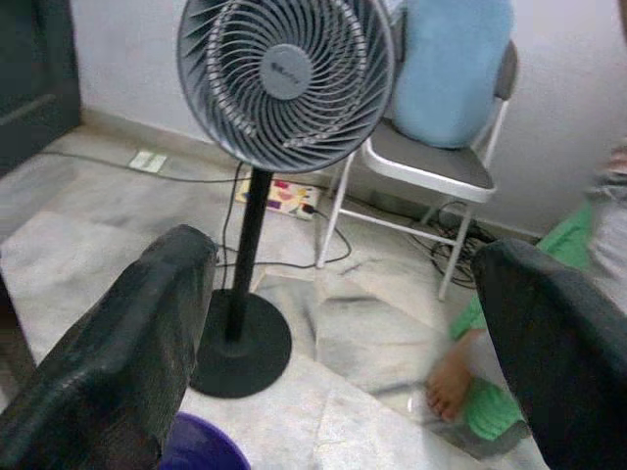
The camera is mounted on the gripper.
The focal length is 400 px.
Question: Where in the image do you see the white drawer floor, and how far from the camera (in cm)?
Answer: No white drawer floor in this image

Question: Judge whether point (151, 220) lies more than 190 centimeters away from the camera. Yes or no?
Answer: No

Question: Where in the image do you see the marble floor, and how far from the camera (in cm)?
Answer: (118, 206), 116.3 centimeters

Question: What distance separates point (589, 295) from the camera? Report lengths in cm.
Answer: ~6.9 centimeters

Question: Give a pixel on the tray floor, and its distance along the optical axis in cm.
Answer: Not found

